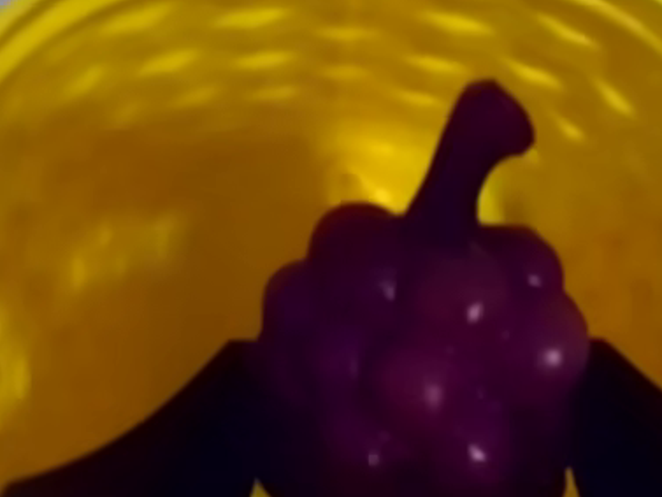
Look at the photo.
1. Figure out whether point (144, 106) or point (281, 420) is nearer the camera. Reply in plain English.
point (281, 420)
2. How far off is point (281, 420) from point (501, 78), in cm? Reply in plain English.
11.6 cm
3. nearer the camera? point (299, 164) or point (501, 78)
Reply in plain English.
Point (501, 78), by the look of it.
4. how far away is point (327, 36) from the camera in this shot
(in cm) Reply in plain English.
Close to 17.7 cm.
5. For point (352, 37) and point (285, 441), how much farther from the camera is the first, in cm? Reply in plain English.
Approximately 6.2 cm.
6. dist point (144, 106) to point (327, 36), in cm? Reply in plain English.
That's roughly 5.6 cm.
